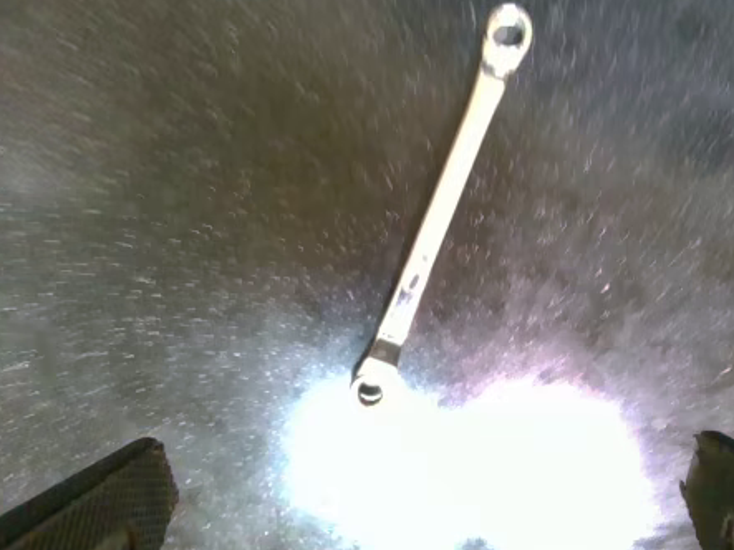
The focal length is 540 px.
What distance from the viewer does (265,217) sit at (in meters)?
0.264

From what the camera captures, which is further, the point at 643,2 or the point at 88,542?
the point at 643,2

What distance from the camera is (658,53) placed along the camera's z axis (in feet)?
0.836

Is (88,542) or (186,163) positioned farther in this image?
(186,163)

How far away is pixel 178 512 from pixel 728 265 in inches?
11.68

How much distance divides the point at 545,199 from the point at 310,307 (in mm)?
126

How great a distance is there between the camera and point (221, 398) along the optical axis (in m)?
0.265

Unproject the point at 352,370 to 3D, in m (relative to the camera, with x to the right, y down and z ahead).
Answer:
(-0.007, 0.046, 0.262)

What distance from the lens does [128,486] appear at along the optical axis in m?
0.092

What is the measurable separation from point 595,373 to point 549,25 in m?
0.174

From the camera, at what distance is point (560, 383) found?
257 millimetres

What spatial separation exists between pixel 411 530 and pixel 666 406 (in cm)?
14.0

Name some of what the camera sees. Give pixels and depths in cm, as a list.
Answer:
- wrench (436, 207): 25.6 cm

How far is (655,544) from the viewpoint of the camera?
25.4 cm

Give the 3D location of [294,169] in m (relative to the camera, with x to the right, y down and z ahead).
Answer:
(-0.034, -0.051, 0.263)

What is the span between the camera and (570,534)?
0.256 meters

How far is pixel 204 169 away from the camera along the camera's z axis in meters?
0.266
